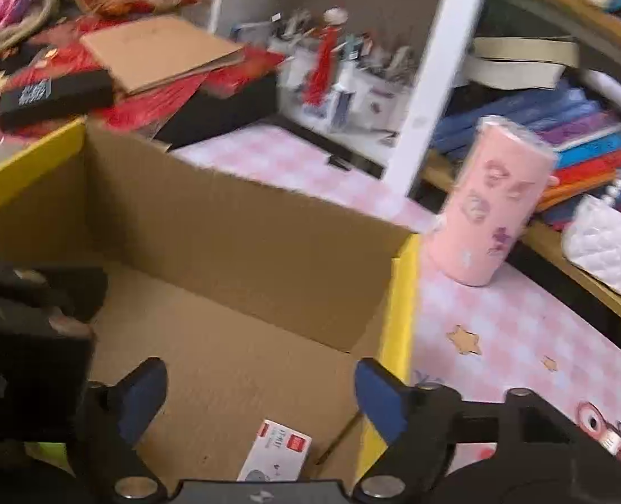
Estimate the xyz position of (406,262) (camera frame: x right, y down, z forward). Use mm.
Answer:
(53, 5, 227)

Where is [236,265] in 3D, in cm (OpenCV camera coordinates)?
(-5.0, 0.9, 28.2)

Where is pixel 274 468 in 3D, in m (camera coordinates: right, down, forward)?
(-0.017, 0.122, 0.214)

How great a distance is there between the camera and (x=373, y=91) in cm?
63.5

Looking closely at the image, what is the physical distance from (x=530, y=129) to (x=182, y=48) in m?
0.509

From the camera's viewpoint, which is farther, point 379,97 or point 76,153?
point 379,97

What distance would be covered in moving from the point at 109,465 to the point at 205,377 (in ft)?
0.692

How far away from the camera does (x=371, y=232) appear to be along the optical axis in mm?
243

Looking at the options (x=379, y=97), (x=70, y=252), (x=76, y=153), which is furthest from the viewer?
(x=379, y=97)

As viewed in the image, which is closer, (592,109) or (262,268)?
(262,268)

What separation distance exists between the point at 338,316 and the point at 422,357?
9.5 centimetres

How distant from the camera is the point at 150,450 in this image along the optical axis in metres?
0.212

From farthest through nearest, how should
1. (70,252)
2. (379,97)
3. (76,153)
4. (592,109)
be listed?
(379,97)
(592,109)
(70,252)
(76,153)

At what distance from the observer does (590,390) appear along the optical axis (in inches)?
13.87

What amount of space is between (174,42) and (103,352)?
1.701ft

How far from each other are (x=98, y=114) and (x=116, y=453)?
0.488 metres

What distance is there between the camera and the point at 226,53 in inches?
21.79

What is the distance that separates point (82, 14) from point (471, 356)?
98.1 cm

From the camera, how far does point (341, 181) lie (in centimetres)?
51.7

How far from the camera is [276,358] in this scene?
288 millimetres

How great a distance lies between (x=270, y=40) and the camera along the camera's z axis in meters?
0.706

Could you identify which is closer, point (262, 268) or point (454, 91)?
point (262, 268)

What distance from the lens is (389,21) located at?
0.703m
